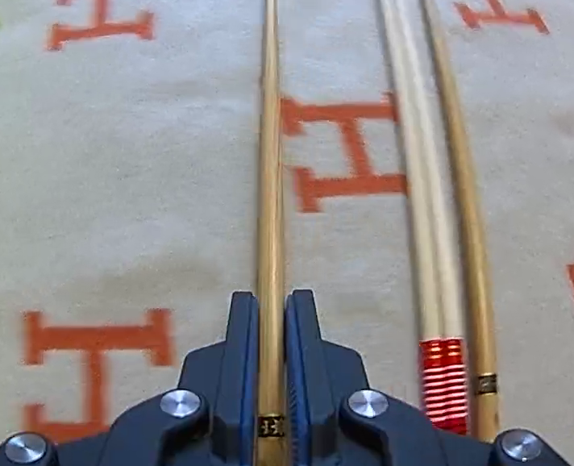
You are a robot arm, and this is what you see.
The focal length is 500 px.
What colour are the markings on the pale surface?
The markings are orange-red.
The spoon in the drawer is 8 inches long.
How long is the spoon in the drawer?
The spoon in the drawer is 8 inches long.
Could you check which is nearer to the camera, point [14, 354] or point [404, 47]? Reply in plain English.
Point [14, 354].
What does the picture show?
A dark gripper has a wooden stick between its jaws, with three more sticks to the right on a pale surface with orange-red markings.
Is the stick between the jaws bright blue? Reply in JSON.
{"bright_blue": false, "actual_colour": "light brown"}
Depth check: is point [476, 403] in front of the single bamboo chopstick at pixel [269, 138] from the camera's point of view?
yes
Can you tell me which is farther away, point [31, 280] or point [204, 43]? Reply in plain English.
The more distant is point [204, 43].
